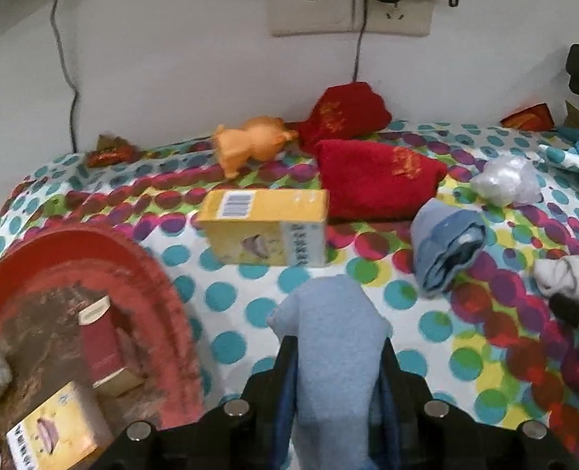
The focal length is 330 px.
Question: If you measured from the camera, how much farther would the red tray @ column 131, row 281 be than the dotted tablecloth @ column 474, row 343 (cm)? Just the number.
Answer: 6.6

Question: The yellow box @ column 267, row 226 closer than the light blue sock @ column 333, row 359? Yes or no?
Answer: no

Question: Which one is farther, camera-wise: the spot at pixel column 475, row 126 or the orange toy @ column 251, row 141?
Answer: spot at pixel column 475, row 126

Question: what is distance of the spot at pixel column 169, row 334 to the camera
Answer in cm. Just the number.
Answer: 21.7

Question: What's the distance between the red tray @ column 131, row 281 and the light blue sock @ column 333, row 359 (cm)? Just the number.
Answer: 21.3

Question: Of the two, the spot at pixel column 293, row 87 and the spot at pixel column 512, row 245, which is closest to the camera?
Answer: spot at pixel column 512, row 245

